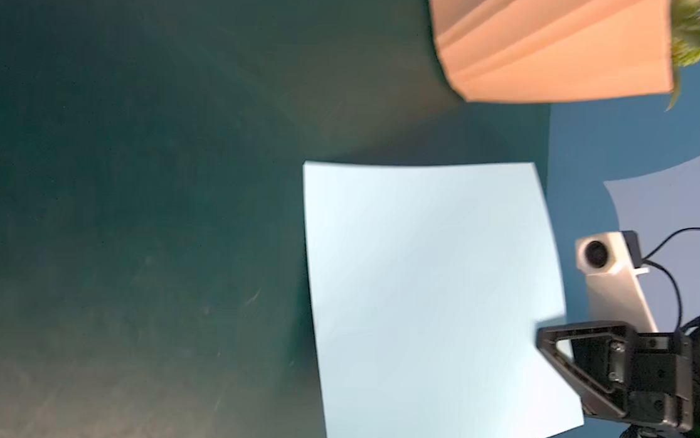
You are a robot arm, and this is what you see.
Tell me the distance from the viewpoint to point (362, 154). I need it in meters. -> about 0.322 m
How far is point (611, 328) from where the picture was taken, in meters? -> about 0.295 m
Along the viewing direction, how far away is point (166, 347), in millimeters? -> about 216 mm
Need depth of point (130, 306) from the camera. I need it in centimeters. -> about 20.2 cm
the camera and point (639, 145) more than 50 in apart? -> no
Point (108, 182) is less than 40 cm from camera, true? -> yes
